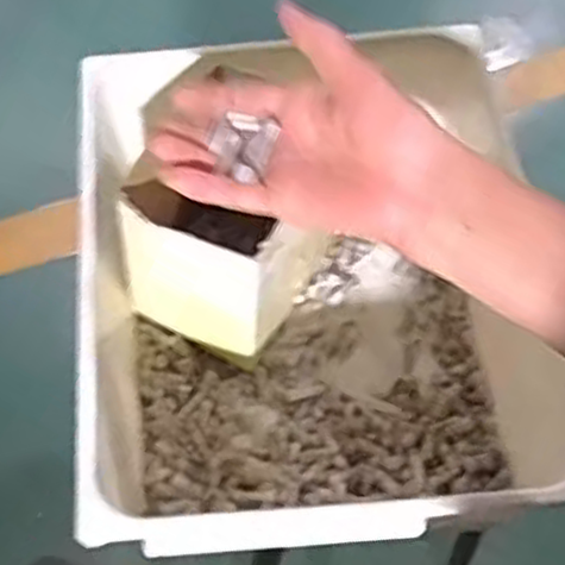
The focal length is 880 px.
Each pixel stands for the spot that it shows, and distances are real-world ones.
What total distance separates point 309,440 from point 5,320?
88.6 cm

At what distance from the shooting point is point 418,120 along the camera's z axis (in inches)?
16.74

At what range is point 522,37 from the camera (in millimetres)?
1754

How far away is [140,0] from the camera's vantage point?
6.687 ft

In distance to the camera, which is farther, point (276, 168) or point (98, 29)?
point (98, 29)

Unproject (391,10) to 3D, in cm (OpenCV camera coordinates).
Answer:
(24.3, -60.6, 206.8)

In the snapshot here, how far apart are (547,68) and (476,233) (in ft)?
4.452

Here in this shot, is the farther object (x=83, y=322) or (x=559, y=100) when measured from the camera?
(x=559, y=100)

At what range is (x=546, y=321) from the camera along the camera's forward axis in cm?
40.6

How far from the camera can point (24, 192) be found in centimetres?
164.7

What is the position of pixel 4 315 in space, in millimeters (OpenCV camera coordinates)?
(-431, 51, 1350)

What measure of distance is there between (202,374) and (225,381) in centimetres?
1.7

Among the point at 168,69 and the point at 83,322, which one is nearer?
the point at 83,322

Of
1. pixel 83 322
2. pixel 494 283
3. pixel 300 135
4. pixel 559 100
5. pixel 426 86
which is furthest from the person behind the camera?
pixel 559 100

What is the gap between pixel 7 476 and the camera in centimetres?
128.1

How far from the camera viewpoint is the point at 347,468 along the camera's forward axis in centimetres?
57.2

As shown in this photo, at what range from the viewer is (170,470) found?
578 millimetres

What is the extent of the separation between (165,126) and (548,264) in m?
0.200

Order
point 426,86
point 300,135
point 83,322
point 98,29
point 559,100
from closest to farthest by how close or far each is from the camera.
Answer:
point 300,135, point 83,322, point 426,86, point 559,100, point 98,29

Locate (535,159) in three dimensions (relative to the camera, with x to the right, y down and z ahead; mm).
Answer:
(456, -218, 1655)

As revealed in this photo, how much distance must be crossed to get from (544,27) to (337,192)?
4.902 feet

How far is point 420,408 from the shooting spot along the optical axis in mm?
604

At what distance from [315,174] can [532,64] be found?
132.4 centimetres
